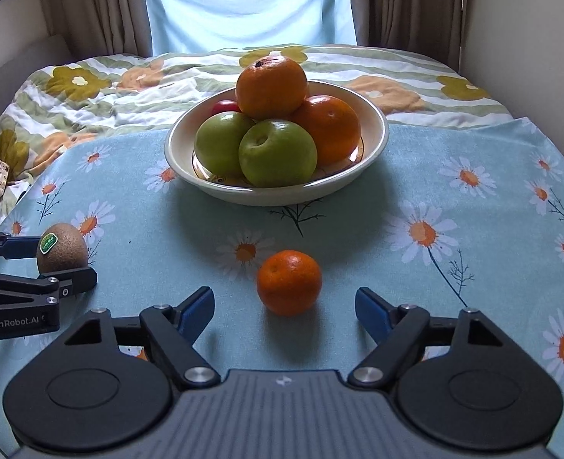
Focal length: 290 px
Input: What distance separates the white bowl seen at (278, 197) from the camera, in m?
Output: About 0.18 m from the camera.
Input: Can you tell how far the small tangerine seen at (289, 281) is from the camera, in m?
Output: The depth is 0.14 m.
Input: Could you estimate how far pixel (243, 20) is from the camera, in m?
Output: It's roughly 1.20 m from the lens.
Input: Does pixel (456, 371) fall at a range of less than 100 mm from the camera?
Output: Yep
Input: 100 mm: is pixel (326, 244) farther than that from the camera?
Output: Yep
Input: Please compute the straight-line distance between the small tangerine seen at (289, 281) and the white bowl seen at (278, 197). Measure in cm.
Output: roughly 6 cm
